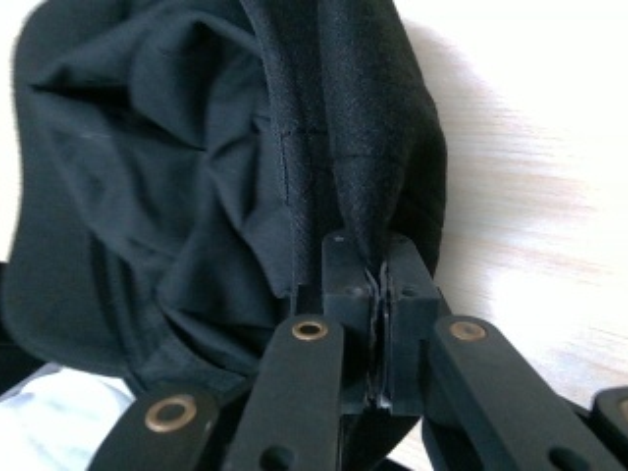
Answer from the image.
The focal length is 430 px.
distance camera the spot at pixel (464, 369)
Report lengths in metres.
0.063 metres or so.
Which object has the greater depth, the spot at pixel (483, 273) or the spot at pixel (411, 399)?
The more distant is the spot at pixel (483, 273).
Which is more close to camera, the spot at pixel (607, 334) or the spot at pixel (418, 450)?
The spot at pixel (607, 334) is nearer the lens.
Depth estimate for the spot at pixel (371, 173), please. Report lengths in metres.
I'd say 0.095 metres.
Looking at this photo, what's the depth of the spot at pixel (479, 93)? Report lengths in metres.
About 0.155 metres.
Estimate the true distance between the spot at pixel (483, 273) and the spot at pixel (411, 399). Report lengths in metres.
Roughly 0.096 metres in a straight line.
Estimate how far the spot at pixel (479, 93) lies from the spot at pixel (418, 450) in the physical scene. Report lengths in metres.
Close to 0.153 metres.
